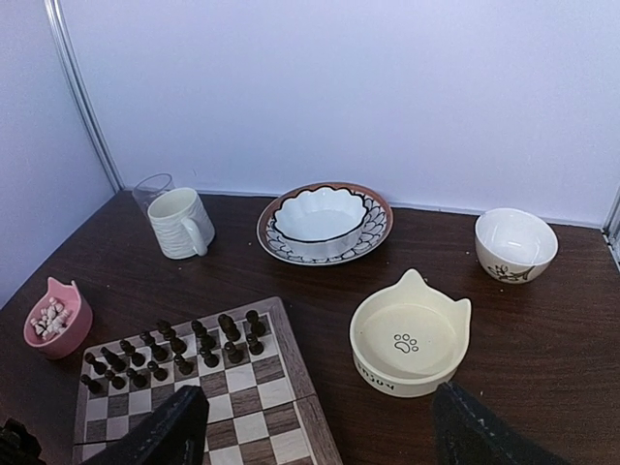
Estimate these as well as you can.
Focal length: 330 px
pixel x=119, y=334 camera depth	404 mm
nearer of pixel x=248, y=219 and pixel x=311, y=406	Pixel x=311, y=406
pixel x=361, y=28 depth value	424 mm
